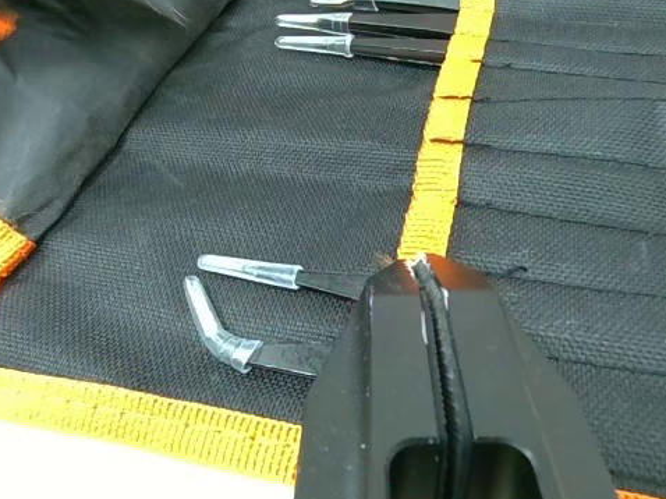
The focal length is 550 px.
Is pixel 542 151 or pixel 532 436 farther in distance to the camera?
pixel 542 151

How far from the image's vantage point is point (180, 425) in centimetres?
9.8

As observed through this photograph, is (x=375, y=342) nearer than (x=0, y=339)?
Yes

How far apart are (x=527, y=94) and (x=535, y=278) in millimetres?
53

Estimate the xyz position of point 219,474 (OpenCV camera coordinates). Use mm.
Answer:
(-19, 37, 93)

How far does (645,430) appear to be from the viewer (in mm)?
85

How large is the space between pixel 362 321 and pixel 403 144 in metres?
0.064

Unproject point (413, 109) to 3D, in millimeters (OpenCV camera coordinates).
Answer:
(21, -36, 140)

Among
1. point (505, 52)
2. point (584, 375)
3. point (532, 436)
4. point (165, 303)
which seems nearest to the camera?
point (532, 436)

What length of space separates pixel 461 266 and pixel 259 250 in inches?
1.81

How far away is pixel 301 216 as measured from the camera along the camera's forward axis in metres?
0.125

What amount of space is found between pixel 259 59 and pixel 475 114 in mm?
71

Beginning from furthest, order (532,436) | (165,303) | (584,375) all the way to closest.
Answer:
(165,303)
(584,375)
(532,436)

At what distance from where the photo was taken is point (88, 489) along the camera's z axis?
0.314ft

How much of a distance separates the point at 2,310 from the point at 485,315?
0.335 feet

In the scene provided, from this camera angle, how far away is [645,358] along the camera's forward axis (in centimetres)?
9.2

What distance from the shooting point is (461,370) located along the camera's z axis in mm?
64

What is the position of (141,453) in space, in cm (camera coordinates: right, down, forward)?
(-3.3, 3.5, 9.7)

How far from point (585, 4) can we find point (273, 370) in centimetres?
13.6

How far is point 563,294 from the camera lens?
10.3 centimetres

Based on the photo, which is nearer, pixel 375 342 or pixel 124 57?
pixel 375 342

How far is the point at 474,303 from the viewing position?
0.250 ft

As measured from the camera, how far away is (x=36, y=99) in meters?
0.145
